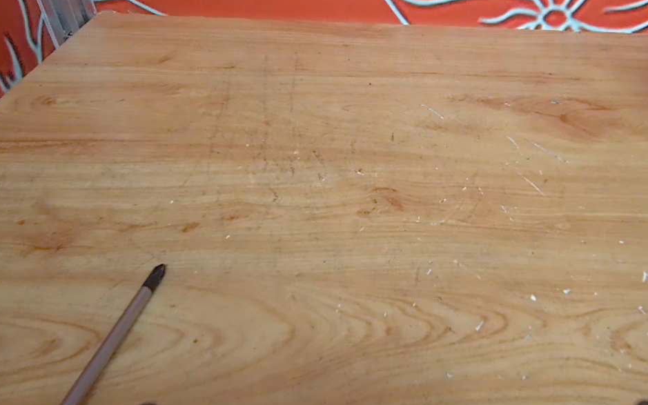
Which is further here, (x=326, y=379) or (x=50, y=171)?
(x=50, y=171)

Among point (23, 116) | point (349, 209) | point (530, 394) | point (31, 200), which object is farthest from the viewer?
point (23, 116)

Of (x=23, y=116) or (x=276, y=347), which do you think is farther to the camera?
(x=23, y=116)

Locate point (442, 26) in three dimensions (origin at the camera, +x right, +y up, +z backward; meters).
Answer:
(0.130, 0.179, -0.476)

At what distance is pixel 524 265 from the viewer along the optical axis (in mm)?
237

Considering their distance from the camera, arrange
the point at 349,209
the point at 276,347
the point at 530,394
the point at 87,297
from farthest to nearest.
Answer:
the point at 349,209, the point at 87,297, the point at 276,347, the point at 530,394

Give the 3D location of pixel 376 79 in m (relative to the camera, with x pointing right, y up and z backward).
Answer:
(0.046, 0.098, -0.382)

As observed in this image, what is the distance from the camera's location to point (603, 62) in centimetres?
38.4

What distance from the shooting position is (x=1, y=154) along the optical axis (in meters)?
0.333

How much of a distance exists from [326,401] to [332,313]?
0.130 feet

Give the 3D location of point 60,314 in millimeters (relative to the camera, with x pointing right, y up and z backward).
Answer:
(-119, -47, -242)

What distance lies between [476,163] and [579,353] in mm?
132

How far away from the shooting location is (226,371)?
0.213 meters

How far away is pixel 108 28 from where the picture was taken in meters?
0.468

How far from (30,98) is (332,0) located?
27.5 centimetres

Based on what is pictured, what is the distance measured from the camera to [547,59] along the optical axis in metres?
0.391

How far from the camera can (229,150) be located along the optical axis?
32.4 centimetres

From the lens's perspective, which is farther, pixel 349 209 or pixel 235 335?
pixel 349 209

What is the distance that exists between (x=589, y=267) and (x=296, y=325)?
0.155 metres

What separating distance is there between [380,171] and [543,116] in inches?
5.54

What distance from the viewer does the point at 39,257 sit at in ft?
0.880

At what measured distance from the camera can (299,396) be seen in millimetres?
202

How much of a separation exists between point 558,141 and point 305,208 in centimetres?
18.4
